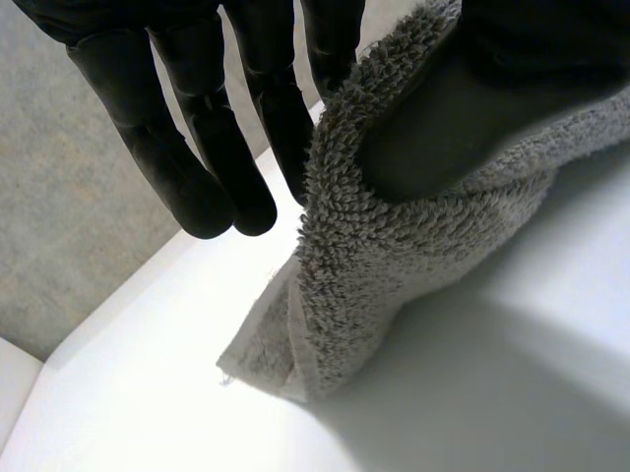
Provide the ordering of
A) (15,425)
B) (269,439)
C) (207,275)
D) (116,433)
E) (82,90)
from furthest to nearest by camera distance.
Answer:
(82,90)
(15,425)
(207,275)
(116,433)
(269,439)

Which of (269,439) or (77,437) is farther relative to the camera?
(77,437)

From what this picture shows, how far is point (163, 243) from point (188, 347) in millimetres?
418

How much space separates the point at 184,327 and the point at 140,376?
0.177 ft

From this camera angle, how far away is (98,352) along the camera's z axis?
1.518ft

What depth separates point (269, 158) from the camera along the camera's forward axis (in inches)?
25.77

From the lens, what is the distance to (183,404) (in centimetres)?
25.9

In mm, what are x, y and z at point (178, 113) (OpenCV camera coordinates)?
(-232, -213, 651)

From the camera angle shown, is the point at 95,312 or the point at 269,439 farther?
the point at 95,312

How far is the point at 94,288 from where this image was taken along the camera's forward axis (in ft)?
2.17

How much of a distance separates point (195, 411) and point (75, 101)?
0.56 m

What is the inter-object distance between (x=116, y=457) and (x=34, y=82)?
56.4 cm

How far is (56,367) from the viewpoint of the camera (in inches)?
21.90

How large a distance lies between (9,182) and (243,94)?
0.39 metres

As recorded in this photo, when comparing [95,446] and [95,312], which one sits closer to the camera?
[95,446]

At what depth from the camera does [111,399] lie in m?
0.34

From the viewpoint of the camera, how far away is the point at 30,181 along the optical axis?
0.59 m

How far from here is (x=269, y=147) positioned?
0.72 meters

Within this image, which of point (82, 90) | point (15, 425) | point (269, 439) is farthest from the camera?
point (82, 90)

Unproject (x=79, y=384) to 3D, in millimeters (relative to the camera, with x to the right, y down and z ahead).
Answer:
(-264, 163, 427)

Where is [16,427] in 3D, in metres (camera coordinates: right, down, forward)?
(-0.378, 0.238, 0.484)

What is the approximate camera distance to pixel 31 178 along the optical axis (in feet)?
1.94

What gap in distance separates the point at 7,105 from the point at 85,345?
37.0 centimetres
